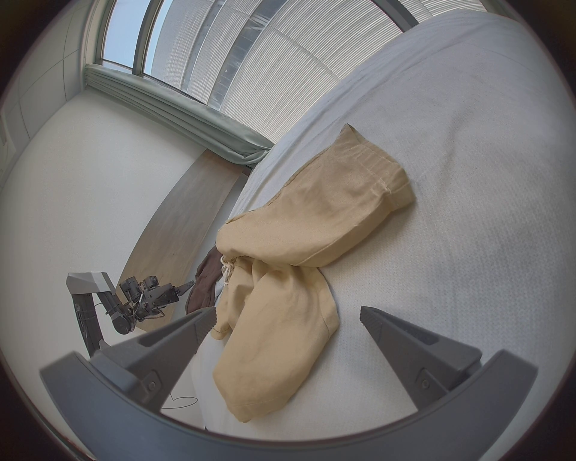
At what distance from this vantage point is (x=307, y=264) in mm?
153

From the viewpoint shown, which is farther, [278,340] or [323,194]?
[323,194]

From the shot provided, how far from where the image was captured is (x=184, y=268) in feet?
2.816

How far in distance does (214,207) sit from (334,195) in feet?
3.670

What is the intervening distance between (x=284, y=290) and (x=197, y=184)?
4.036 ft

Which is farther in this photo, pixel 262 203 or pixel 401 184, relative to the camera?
pixel 262 203

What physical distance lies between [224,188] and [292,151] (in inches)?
34.37

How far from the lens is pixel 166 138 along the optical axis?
1.036 m

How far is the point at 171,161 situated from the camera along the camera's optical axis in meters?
1.026

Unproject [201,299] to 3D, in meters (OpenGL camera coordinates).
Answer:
(-0.314, -0.250, -0.492)

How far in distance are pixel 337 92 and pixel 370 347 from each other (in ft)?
2.603

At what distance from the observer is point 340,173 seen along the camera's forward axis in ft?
0.625

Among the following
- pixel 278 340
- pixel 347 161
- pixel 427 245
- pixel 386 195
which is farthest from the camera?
pixel 347 161

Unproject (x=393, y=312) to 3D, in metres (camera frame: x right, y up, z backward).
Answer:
(0.072, -0.056, -0.086)

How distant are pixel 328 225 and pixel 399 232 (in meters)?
0.068

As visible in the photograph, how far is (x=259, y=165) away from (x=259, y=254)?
45.21 inches

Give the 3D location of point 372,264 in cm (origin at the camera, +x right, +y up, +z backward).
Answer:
(7.0, -2.8, -11.7)

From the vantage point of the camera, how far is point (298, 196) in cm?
25.8

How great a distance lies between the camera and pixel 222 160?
1257 millimetres

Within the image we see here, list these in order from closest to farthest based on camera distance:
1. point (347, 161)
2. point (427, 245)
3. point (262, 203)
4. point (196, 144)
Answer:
point (427, 245) < point (347, 161) < point (262, 203) < point (196, 144)

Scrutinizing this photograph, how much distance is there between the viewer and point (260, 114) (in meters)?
1.050

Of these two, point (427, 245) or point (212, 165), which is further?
point (212, 165)

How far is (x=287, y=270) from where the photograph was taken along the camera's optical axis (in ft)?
0.583
